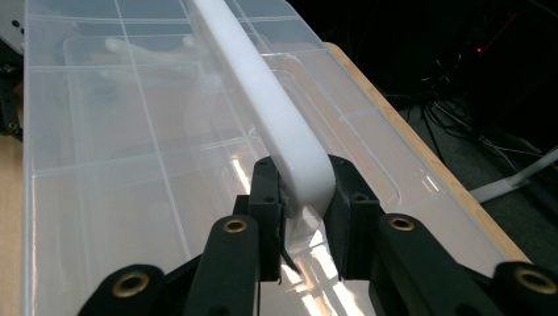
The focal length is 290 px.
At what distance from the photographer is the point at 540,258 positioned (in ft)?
3.911

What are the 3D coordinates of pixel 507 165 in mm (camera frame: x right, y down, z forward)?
(1234, 40, 1531)

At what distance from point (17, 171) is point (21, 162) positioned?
0.45 inches

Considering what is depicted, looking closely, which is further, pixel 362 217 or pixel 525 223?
pixel 525 223

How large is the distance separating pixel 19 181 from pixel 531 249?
166.5 centimetres

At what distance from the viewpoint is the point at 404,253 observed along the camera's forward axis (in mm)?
61

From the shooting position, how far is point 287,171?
0.292 feet

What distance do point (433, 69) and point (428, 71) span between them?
42mm

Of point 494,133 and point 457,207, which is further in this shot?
point 494,133

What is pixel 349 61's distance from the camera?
22.41 inches

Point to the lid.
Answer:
(119, 152)

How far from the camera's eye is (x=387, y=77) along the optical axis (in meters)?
1.567

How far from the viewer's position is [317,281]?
274 mm

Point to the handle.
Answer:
(263,99)

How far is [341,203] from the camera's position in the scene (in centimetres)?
8.4

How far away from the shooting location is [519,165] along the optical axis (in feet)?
4.959

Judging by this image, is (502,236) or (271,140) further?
(502,236)

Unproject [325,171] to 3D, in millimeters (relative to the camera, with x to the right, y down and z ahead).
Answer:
(15, 4, 90)

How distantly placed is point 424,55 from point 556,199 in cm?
98.7
